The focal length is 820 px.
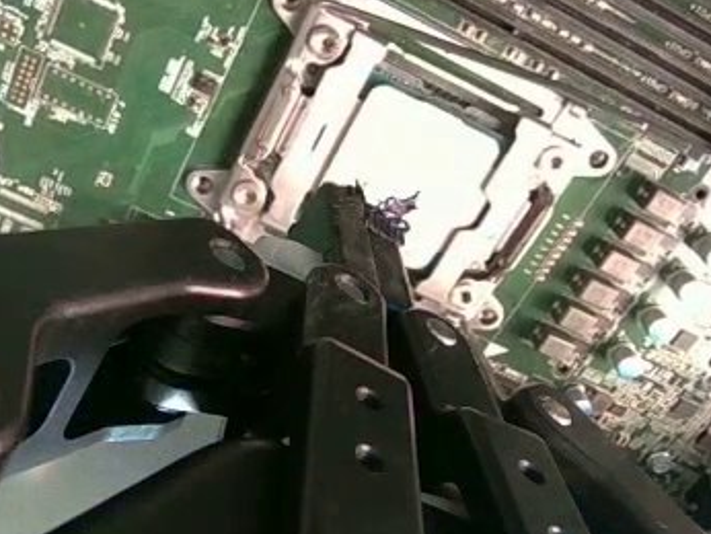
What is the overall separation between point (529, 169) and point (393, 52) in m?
0.05

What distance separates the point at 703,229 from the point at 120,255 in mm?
191

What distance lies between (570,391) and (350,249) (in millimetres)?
142

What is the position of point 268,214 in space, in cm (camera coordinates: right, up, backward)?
(-2.4, 1.4, -22.5)

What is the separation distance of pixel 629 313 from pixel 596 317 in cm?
1.3

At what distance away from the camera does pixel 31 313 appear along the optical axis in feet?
0.27

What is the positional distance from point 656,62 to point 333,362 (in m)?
0.16

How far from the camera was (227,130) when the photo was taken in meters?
0.22

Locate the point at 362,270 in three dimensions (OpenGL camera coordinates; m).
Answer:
(0.001, -0.001, -0.138)

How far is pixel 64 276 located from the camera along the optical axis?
0.299 feet

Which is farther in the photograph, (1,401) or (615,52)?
(615,52)

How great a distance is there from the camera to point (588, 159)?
229 mm

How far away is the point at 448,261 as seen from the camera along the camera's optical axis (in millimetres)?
233

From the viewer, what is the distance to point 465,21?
0.688 ft

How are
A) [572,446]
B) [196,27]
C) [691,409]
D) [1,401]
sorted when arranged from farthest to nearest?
[691,409] → [196,27] → [572,446] → [1,401]

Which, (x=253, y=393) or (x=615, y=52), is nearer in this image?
(x=253, y=393)

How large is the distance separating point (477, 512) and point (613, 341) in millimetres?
179

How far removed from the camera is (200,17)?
0.680 ft

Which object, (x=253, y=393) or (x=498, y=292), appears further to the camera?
(x=498, y=292)

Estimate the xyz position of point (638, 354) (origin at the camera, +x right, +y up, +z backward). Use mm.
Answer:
(85, -27, -254)

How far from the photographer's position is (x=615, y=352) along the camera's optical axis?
0.26 metres

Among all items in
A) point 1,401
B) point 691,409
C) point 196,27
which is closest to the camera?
point 1,401

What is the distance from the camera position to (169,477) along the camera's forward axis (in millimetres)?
78
